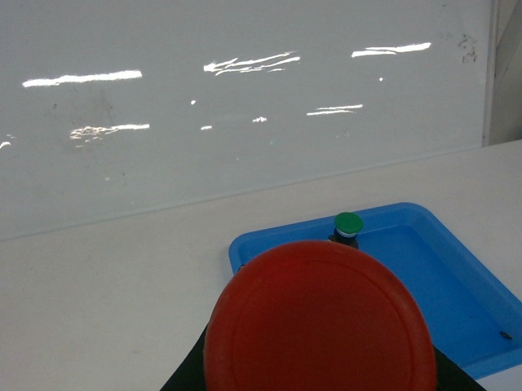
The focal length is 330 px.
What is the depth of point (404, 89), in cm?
66.1
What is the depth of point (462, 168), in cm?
67.5
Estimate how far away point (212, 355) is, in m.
0.064
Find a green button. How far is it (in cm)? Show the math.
Location: (348, 223)
Edges: (334, 223), (362, 223)
Apparent size = 362 − 334 = 28 px
True size ≈ 3.7 cm
Depth = focal length × true size / apparent size = 330 × 3.7 / 28 = 43.6 cm
